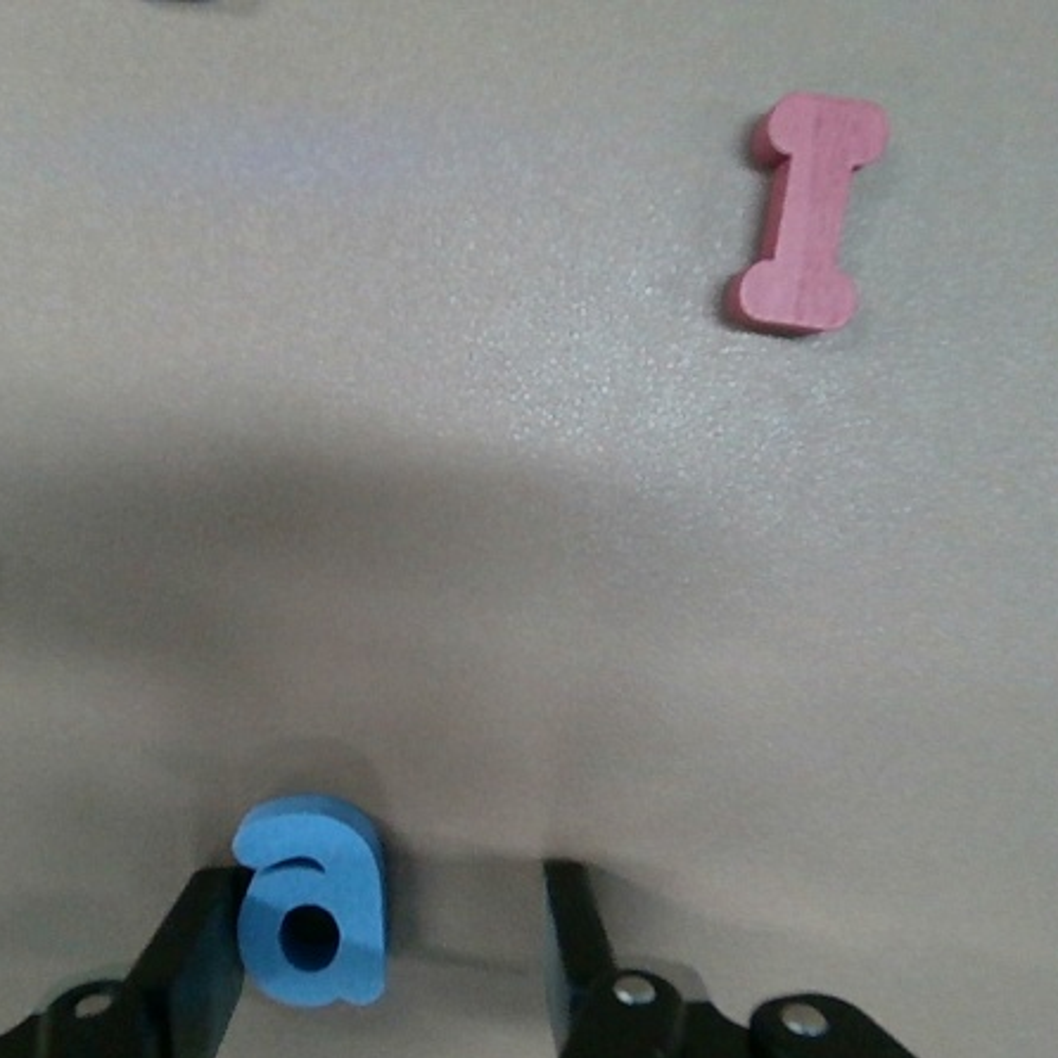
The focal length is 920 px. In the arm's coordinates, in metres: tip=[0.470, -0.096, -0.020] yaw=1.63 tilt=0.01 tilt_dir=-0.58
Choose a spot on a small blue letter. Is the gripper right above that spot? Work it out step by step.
Small blue letter: at (311, 926)
Spot straight below the gripper: (390, 907)
Gap right in the picture: about -0.013 m
Gap up in the picture: about 0.001 m
Picture right, in the arm's axes = (cos(yaw), sin(yaw)) = (cos(1.63), sin(1.63)) = (-0.059, 0.998)
Picture up, in the arm's axes = (-sin(yaw), cos(yaw)) = (-0.998, -0.059)
Move = gap right * picture right + gap up * picture up = -0.013 * (-0.059, 0.998) + 0.001 * (-0.998, -0.059) = (0.000, -0.013) m
Target = tip + move = (0.470, -0.096) + (0.000, -0.013) = (0.470, -0.109) m
Distance to move = sqrt(0.000^2 + (-0.013)^2) = 0.013 m
Lined up (within 0.02 m)? 0.013 < 0.02, so yes
